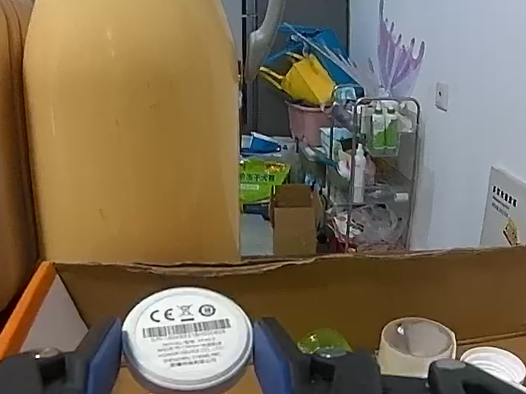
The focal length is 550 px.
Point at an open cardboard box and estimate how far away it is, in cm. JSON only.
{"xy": [309, 275], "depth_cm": 29.9}
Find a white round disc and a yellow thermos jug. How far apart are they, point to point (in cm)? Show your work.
White round disc: pixel (186, 341), depth: about 14.6 cm
Yellow thermos jug: pixel (128, 73), depth: about 29.8 cm
Offset across the image: about 11.3 cm
Depth offset = 29.8 - 14.6 = 15.2 cm
Straight-line distance = sqrt(offset across the image^2 + depth offset^2) = sqrt(11.3^2 + 15.2^2) = 18.9 cm
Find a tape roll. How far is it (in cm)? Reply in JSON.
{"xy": [418, 346], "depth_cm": 29.4}
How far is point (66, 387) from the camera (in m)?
0.10
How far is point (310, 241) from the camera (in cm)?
201.7
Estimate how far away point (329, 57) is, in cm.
225.5
